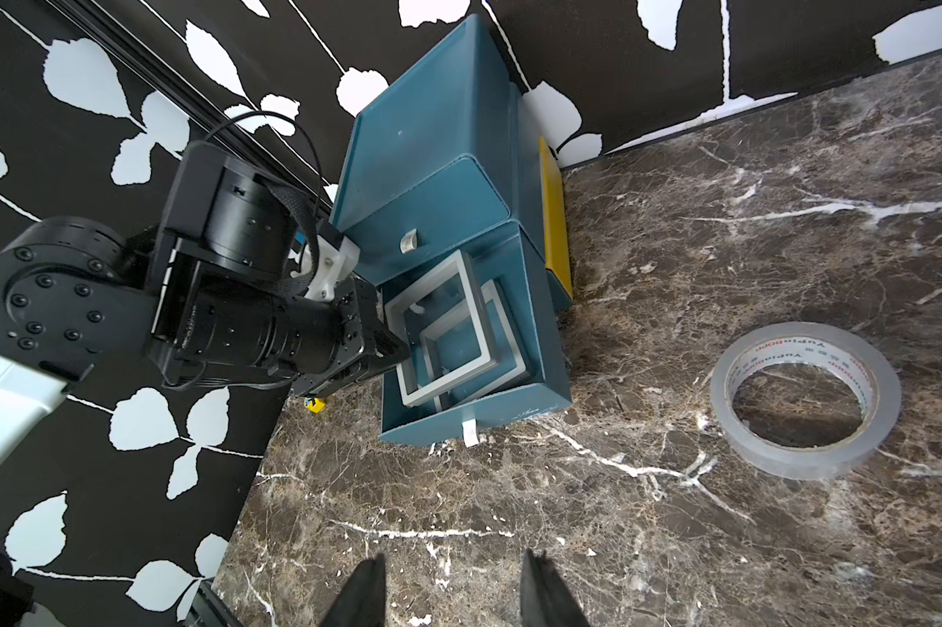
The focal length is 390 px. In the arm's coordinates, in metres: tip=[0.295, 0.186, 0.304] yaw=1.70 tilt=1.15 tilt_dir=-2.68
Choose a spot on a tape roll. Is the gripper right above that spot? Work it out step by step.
Tape roll: at (821, 346)
Where the gripper would land: (676, 606)
Gap right in the picture ≈ 0.142 m
Gap up in the picture ≈ 0.145 m
Picture right, in the arm's axes = (cos(yaw), sin(yaw)) = (cos(1.70), sin(1.70)) = (-0.129, 0.992)
Picture up, in the arm's axes = (-sin(yaw), cos(yaw)) = (-0.992, -0.129)
Move = gap right · picture right + gap up · picture up = 0.142 · (-0.129, 0.992) + 0.145 · (-0.992, -0.129) = (-0.162, 0.122) m
New position = tip + move = (0.295, 0.186) + (-0.162, 0.122) = (0.133, 0.308) m
Distance to move = √((-0.162)² + 0.122²) = 0.203 m
Lined up (within 0.02 m)? 0.203 ≥ 0.02, so no
